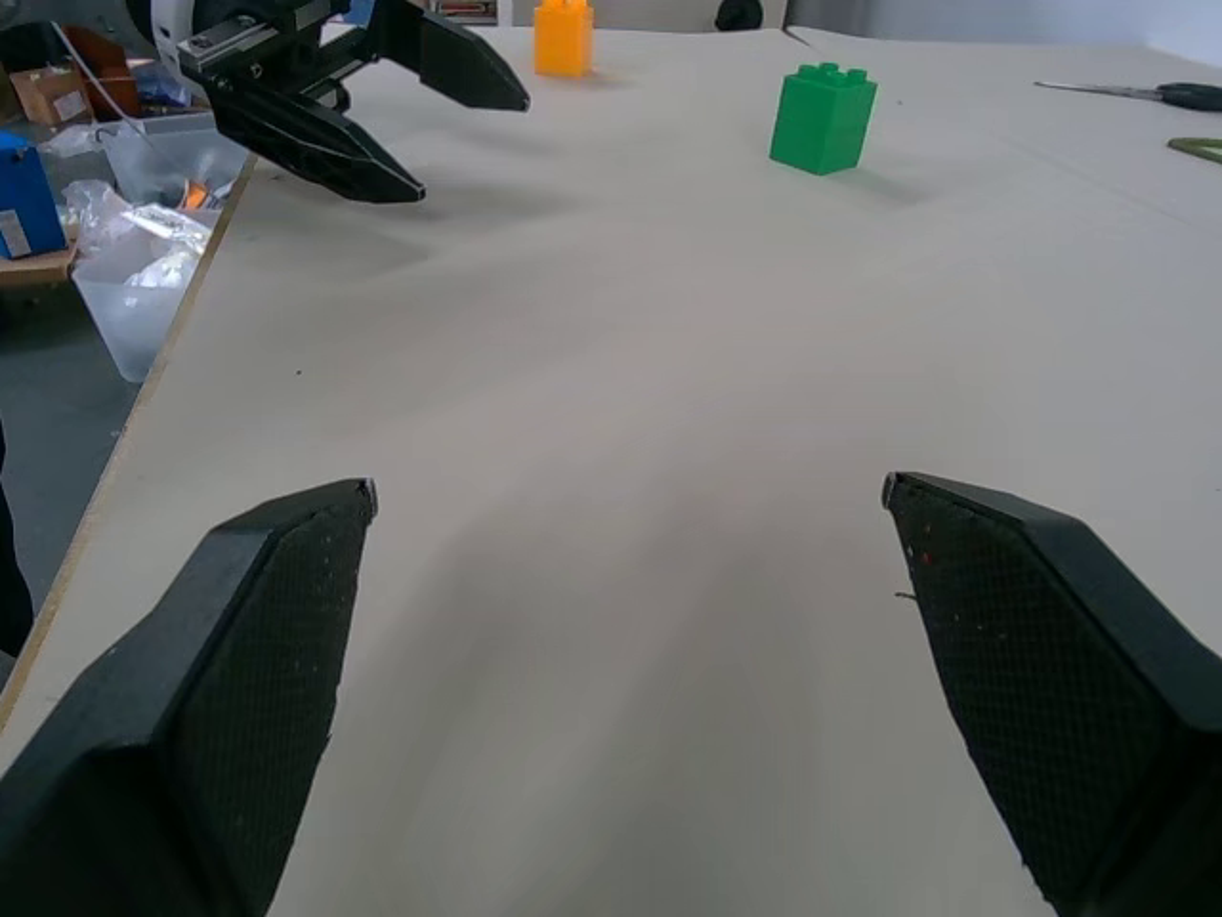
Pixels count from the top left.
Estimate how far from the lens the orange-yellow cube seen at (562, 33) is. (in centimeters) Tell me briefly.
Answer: The camera is separated from the orange-yellow cube seen at (562, 33) by 47.6 centimeters.
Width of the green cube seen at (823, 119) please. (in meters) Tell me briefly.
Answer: For the green cube seen at (823, 119), the width is 0.044 meters.
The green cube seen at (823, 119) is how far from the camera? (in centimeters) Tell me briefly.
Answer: The depth of the green cube seen at (823, 119) is 33.6 centimeters.
